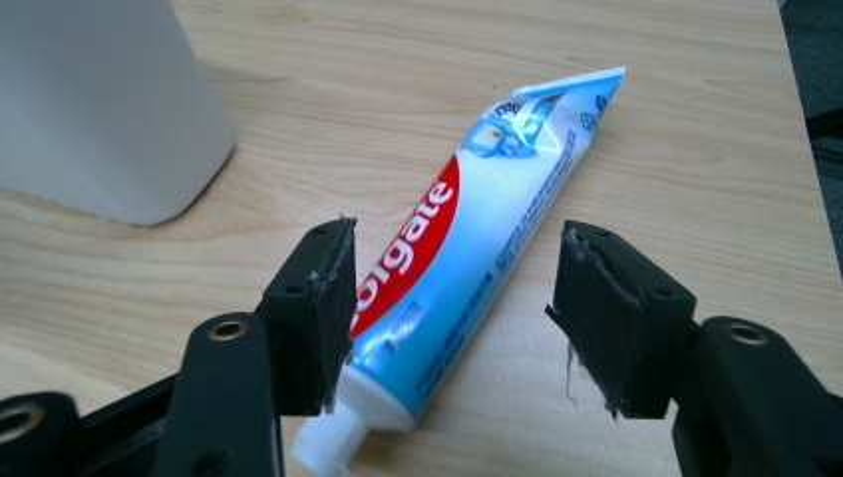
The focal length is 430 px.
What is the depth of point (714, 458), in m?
0.061
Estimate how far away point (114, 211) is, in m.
0.185
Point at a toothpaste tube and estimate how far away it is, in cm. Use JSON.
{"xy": [432, 285], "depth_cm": 13.6}
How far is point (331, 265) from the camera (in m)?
0.083
